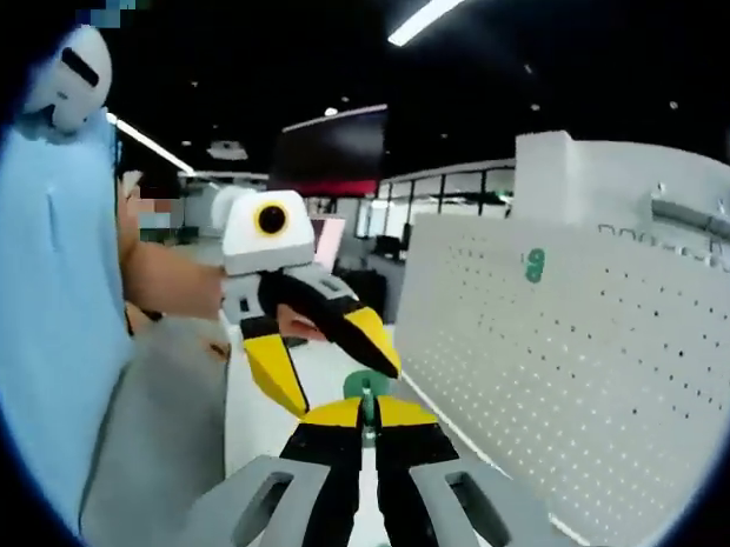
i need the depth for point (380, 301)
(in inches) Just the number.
110.4
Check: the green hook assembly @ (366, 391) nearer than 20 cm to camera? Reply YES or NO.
YES
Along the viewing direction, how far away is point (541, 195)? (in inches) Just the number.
82.5
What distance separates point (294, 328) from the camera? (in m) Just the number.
0.243
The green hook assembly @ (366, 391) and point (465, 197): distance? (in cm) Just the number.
449.0
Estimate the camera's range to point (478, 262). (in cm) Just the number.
37.0
